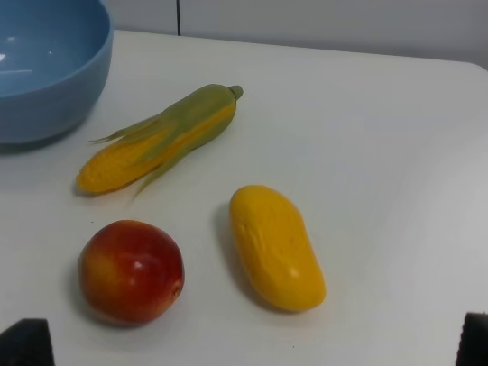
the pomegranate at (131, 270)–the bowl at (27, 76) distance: 12.7 inches.
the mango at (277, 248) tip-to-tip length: 4.5 inches.
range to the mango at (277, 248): 16.6 inches.
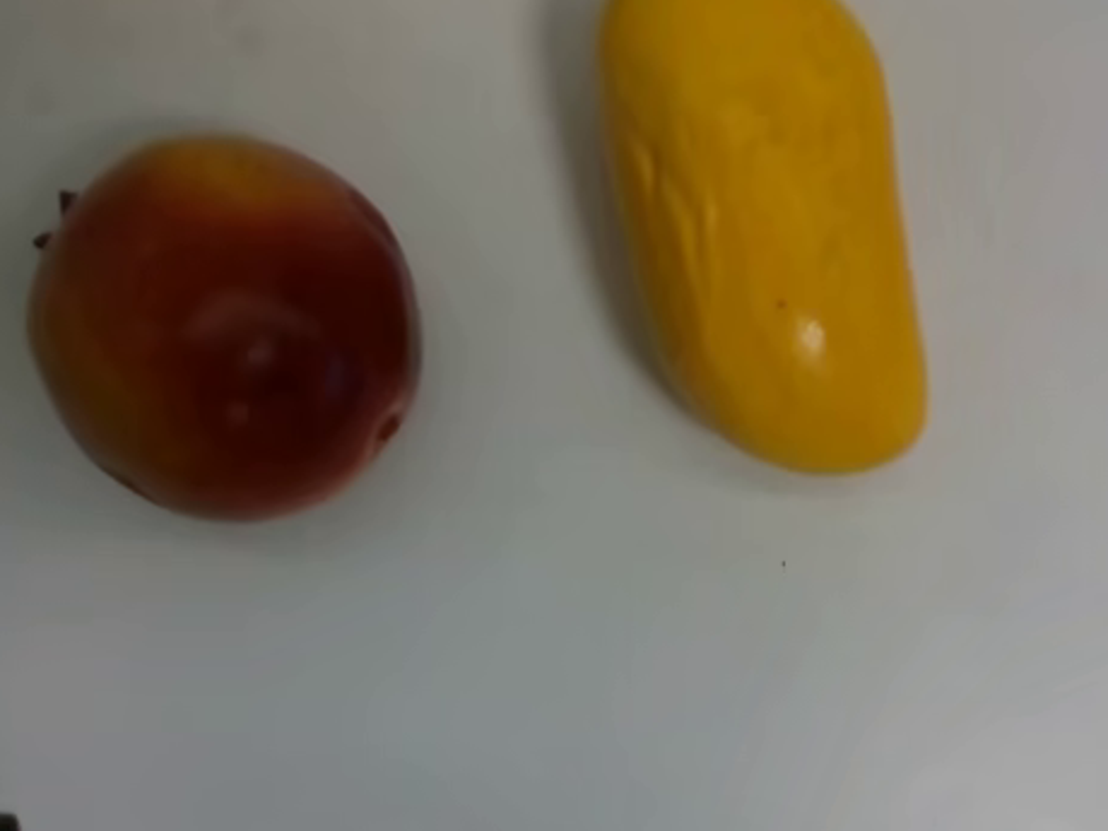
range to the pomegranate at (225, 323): 10.9 inches.
